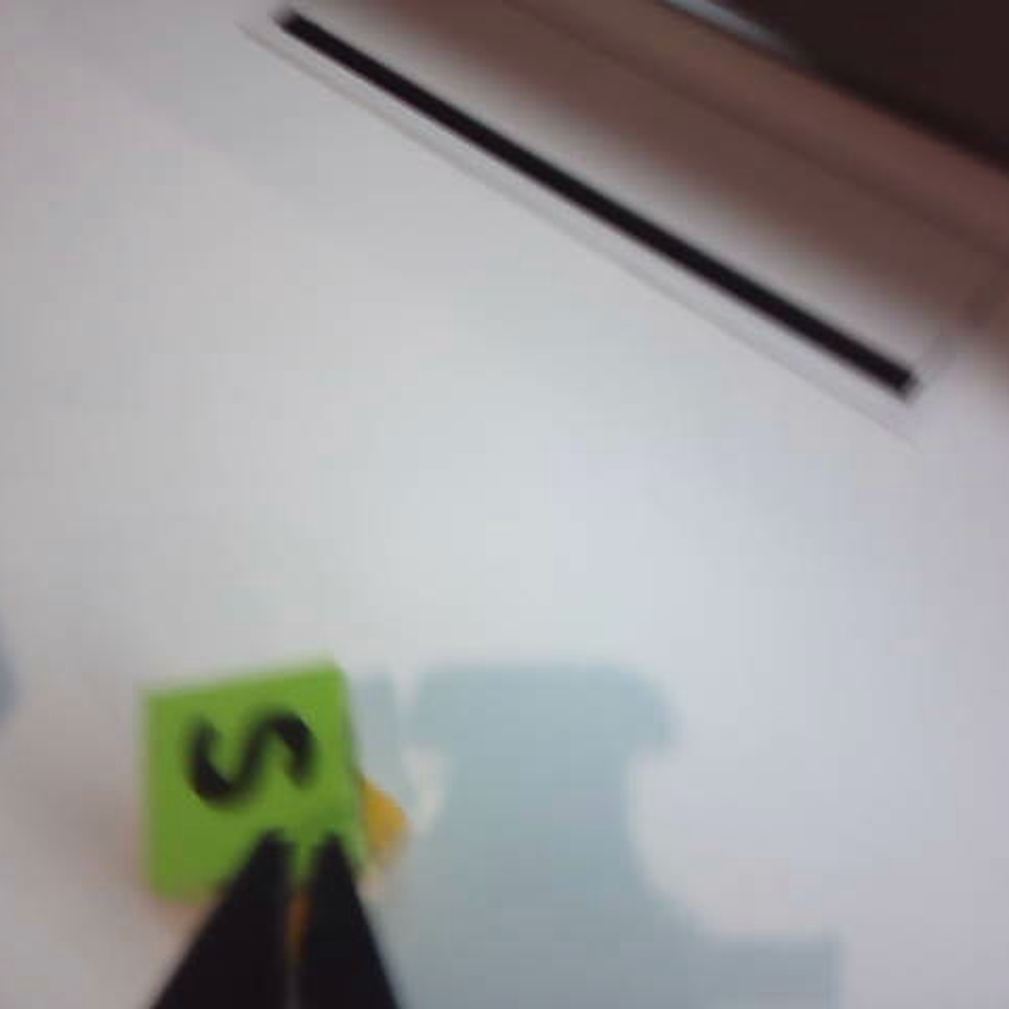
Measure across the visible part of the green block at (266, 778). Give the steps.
Physical size ≈ 5.1 cm
Opposite edges: (145, 796), (355, 765)
Size in pixels = √((355 − 145)² + (796 − 765)²) = 212 px
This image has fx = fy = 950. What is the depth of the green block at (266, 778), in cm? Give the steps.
Distance from the camera = focal length × physical size / size in pixels = 950 × 5.1 / 212 = 22.9 cm
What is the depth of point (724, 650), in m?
0.341
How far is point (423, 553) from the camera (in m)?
0.364
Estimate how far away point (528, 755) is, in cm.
32.9
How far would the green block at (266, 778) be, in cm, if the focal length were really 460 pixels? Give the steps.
Distance from the camera = focal length × physical size / size in pixels = 460 × 5.1 / 212 = 11.1 cm
